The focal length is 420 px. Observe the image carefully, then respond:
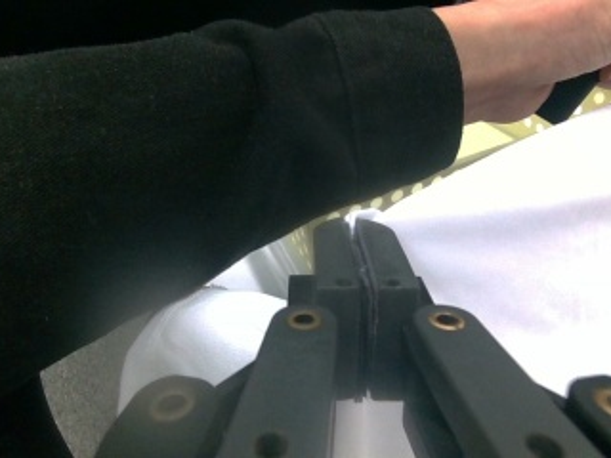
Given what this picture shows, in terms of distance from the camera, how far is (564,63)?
165mm

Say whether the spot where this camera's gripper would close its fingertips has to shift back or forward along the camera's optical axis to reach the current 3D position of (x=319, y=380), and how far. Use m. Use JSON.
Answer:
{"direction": "back", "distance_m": 0.054}

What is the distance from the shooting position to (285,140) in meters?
0.138

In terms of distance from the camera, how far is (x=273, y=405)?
54 millimetres

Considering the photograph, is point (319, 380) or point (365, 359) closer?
point (319, 380)

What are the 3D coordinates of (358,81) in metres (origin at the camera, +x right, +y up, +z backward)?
(0.017, 0.049, -0.137)

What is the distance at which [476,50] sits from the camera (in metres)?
0.152

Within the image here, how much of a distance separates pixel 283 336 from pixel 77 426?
1132 millimetres

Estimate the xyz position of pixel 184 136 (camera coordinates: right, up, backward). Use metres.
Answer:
(-0.038, 0.029, -0.132)

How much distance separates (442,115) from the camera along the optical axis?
0.478 ft

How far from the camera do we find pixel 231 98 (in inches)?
5.27

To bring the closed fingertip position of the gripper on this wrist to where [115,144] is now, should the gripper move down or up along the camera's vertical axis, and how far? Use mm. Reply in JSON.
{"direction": "up", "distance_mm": 35}

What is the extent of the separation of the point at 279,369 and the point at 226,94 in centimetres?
9.9

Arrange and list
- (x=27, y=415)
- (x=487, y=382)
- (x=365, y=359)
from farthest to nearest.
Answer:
(x=27, y=415)
(x=365, y=359)
(x=487, y=382)

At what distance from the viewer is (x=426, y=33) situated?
143 millimetres

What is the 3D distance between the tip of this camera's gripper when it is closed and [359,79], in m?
0.064

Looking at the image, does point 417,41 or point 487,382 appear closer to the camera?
point 487,382

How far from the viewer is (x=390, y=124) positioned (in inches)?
5.64

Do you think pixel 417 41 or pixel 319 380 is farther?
pixel 417 41

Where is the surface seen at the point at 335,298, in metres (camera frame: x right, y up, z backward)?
(0.006, -0.014, -0.081)

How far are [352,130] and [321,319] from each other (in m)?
0.086

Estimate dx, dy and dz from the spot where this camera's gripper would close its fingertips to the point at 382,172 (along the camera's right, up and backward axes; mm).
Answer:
(17, 29, -38)

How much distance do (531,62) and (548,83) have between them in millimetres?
22

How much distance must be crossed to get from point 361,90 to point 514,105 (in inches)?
3.42

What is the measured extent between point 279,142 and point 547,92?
0.432 feet

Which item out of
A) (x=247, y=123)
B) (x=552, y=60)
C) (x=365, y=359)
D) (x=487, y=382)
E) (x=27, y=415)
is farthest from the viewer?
(x=27, y=415)

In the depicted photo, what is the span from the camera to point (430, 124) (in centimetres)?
14.6
